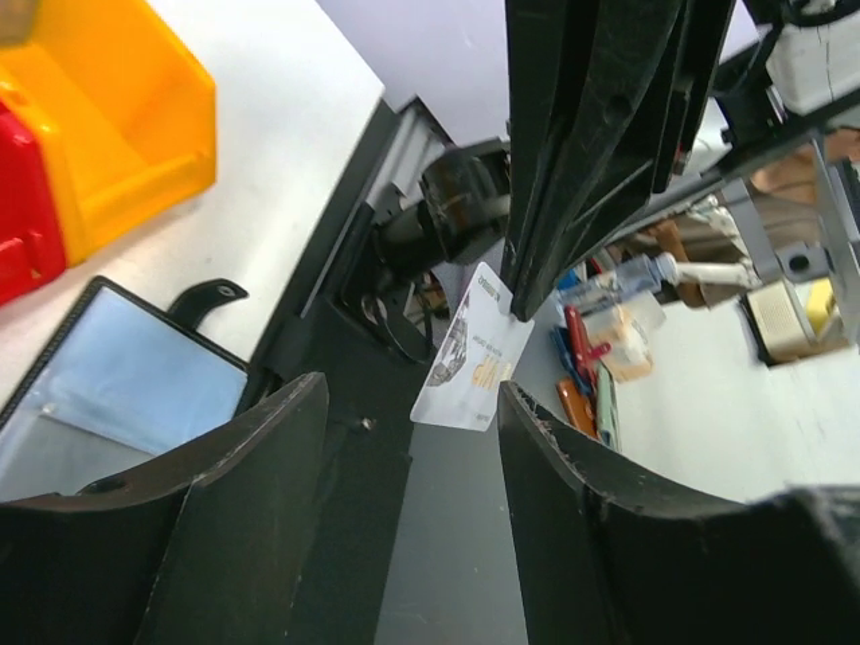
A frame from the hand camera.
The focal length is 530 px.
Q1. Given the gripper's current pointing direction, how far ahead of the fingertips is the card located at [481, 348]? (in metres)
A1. 0.032 m.

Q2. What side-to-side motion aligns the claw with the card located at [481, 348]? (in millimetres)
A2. Right: 24 mm.

